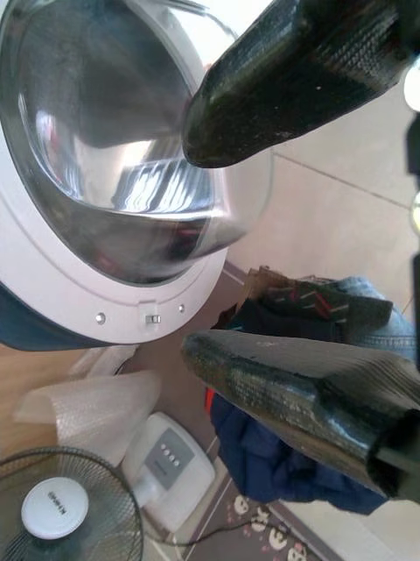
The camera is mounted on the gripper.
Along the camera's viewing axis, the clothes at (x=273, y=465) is forty-seven centimetres out.
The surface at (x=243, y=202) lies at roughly thirty-nine centimetres from the camera.
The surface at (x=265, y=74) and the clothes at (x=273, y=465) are fifty centimetres apart.
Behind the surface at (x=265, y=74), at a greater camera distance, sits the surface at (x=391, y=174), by sixty-three centimetres.
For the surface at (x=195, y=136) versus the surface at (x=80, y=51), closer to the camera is the surface at (x=195, y=136).
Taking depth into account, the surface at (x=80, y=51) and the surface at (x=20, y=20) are five centimetres apart.
